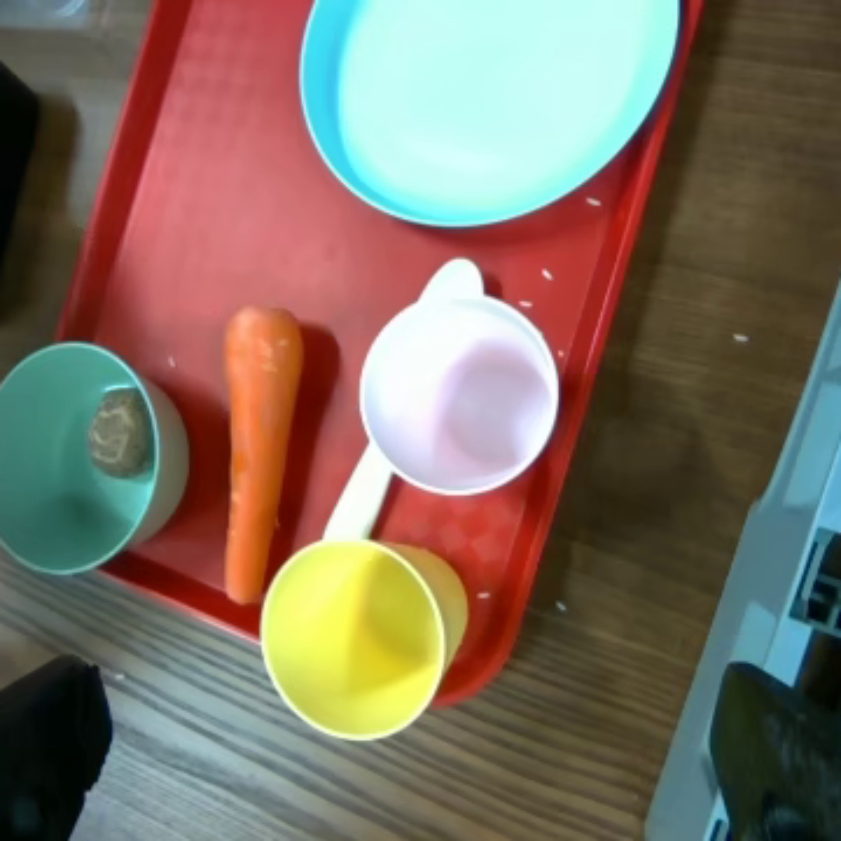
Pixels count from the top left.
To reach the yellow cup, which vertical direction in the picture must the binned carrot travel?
down
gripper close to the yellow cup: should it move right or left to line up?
left
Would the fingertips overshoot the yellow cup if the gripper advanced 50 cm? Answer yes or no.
yes
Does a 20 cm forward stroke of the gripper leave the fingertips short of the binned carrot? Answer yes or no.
yes
